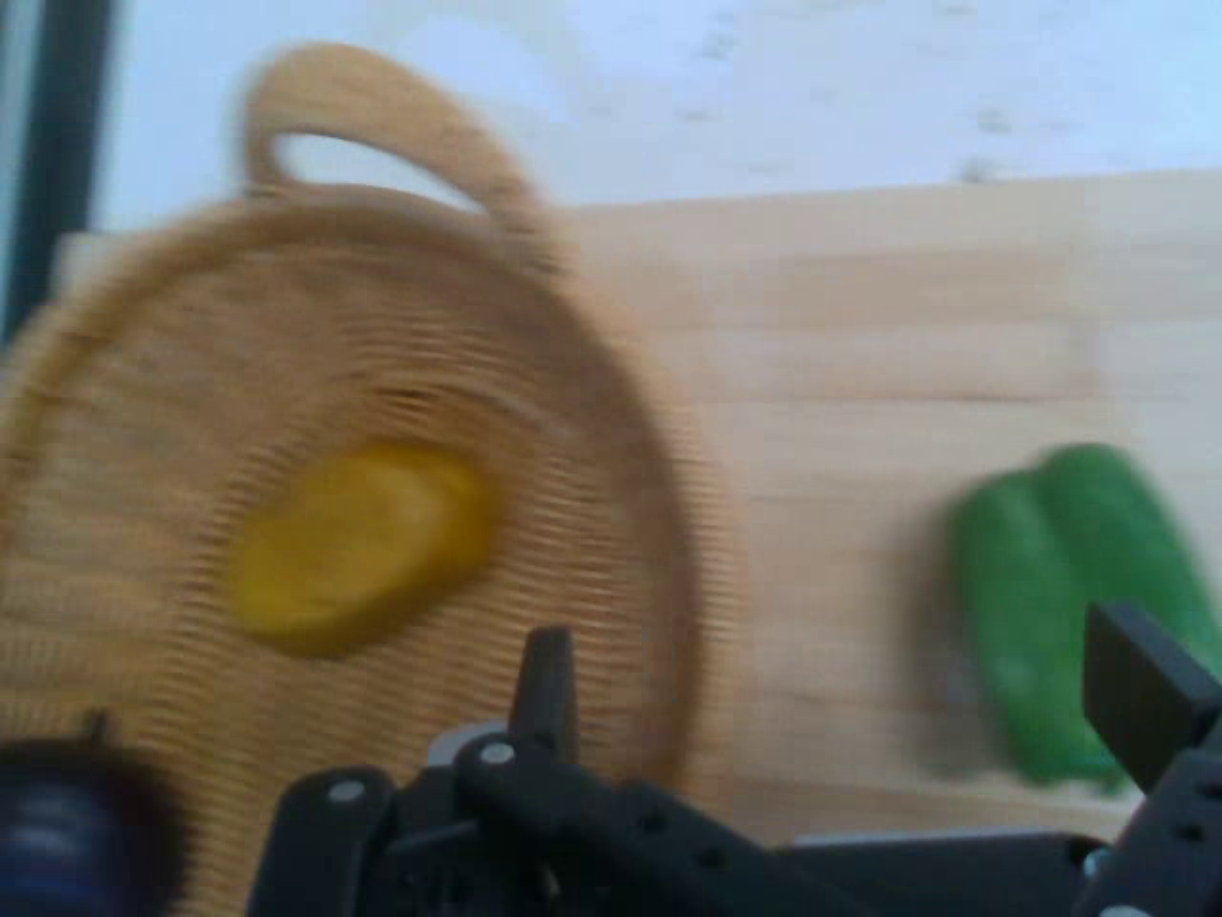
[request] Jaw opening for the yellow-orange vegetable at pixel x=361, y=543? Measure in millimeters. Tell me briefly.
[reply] The yellow-orange vegetable at pixel x=361, y=543 is roughly 61 mm across.
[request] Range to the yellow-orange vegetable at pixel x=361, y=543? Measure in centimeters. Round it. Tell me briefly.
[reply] The distance between the lens and the yellow-orange vegetable at pixel x=361, y=543 is 35 cm.
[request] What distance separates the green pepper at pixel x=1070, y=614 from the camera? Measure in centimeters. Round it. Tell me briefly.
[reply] Along the camera's viewing axis, the green pepper at pixel x=1070, y=614 is 29 cm out.
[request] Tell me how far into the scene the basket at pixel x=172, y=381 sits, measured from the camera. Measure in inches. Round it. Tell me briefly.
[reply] Looking through the camera, the basket at pixel x=172, y=381 is about 16 in away.
